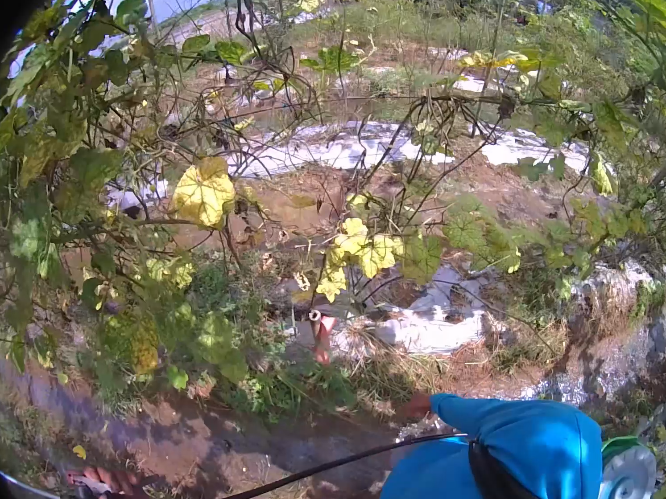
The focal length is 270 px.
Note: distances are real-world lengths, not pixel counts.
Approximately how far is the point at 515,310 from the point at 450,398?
1.003 meters

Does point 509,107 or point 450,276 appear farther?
point 450,276

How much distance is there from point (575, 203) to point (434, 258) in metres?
0.493

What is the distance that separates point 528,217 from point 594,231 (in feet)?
4.274

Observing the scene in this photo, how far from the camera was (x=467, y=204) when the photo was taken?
0.583 metres

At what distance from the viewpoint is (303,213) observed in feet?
6.588

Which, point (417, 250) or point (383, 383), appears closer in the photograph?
point (417, 250)

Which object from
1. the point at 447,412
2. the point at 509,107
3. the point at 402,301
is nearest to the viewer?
the point at 509,107

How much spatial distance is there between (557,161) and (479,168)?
3.175 ft

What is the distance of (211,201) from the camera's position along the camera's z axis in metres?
0.332

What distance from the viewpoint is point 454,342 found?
1.155 meters

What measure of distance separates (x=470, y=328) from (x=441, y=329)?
0.154 m

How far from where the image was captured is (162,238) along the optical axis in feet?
2.143

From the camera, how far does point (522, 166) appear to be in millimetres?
401

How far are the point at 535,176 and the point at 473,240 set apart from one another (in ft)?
0.672

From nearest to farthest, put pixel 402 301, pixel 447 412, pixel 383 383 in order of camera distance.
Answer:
1. pixel 447 412
2. pixel 383 383
3. pixel 402 301

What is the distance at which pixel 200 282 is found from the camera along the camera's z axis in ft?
4.393

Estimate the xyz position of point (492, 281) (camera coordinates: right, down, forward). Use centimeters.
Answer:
(84.0, 16.0, 126.3)

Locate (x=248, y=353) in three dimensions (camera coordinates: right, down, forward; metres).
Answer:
(-0.382, 0.446, 1.098)

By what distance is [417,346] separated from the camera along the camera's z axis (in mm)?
1166

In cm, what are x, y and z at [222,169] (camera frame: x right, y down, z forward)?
(-14.6, -10.4, 32.6)

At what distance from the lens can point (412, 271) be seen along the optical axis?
59.8cm
